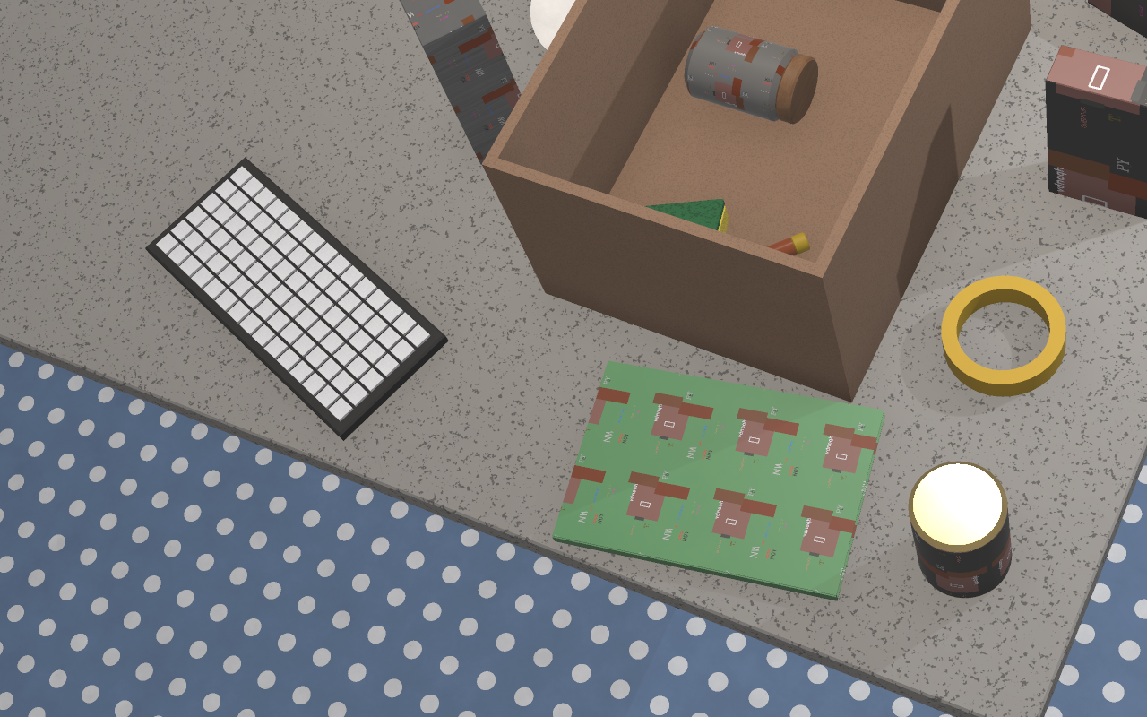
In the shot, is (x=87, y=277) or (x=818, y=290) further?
(x=87, y=277)

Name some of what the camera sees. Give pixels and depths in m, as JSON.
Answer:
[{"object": "book", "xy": [721, 479], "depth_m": 1.684}]

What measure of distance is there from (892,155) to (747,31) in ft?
1.194

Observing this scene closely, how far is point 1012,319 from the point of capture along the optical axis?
1.703m

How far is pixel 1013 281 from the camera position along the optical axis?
1.691 metres

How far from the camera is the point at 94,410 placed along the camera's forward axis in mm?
2834

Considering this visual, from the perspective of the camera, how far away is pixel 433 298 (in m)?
1.840

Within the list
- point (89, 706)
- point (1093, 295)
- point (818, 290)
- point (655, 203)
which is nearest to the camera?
point (818, 290)

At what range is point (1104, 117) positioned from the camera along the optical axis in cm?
160.8

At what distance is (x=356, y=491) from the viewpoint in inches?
105.68

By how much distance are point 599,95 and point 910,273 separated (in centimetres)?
31.0

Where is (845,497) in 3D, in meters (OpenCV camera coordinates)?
(0.223, 0.114, 1.652)

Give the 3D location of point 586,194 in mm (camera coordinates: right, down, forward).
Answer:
(10, -129, 1590)

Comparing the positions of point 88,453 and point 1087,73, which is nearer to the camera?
point 1087,73

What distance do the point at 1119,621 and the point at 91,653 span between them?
4.306 feet

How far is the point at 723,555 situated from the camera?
5.425 feet

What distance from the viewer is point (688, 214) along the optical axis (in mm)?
1773

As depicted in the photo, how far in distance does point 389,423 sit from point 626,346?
22.2 cm
